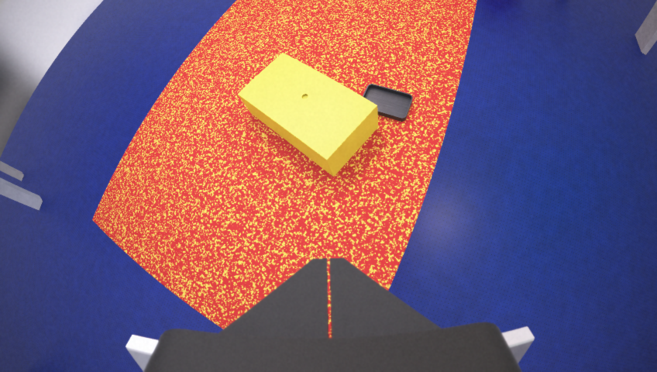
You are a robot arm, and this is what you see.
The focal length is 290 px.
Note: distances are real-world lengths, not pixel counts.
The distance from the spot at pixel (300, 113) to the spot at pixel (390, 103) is 14.7 cm.
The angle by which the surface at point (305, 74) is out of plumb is 90 deg.
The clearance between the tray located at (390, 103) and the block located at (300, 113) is 1.0 cm.
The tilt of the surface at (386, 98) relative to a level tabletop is 0 deg.
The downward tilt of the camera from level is 68 deg.
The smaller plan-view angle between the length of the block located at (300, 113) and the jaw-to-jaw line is 43 deg.
